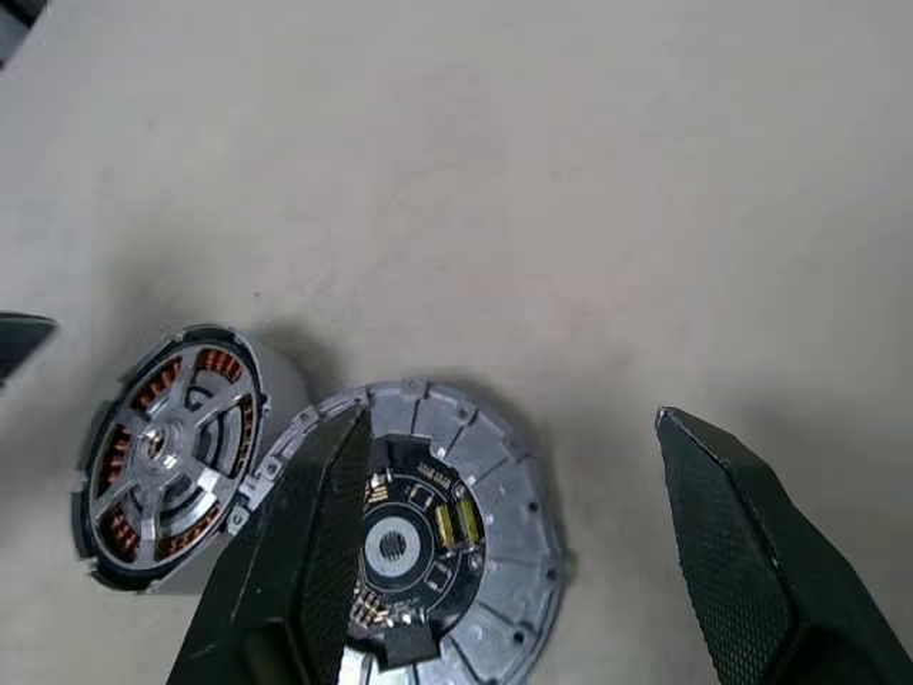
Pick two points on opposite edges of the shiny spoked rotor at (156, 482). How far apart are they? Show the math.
True span ≈ 8.8 cm
Endpoints: (107, 582), (233, 331)
Span in pixels = √((233 - 107)² + (582 - 331)²) = 281 px
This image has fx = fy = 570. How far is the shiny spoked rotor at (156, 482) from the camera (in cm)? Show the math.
Depth = focal length · true span / span in pixels = 570 · 8.8 / 281 = 17.9 cm
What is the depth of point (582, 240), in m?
0.173
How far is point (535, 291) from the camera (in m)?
0.173
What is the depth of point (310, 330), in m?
0.214
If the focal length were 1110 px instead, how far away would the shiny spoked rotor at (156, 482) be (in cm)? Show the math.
Depth = focal length · true span / span in pixels = 1110 · 8.8 / 281 = 34.8 cm
